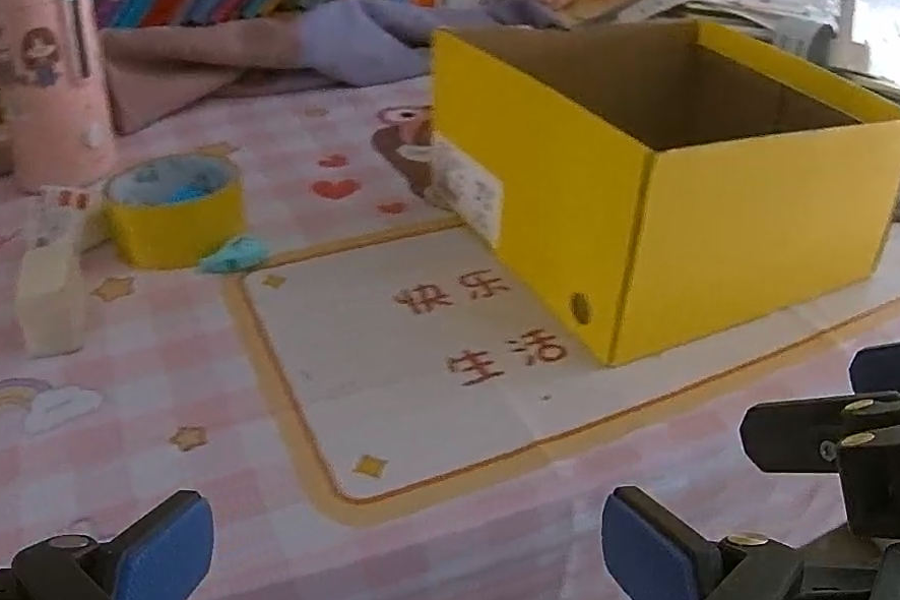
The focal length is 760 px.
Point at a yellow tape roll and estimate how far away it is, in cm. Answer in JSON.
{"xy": [173, 213], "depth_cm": 43.4}
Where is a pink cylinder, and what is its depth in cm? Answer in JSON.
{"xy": [50, 74], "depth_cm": 48.8}
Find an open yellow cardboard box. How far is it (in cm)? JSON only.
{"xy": [670, 185], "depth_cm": 32.2}
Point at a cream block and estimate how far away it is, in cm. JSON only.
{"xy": [52, 298], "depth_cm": 36.5}
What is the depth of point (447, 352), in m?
0.39
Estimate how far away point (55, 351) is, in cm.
38.2
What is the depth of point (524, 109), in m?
0.40
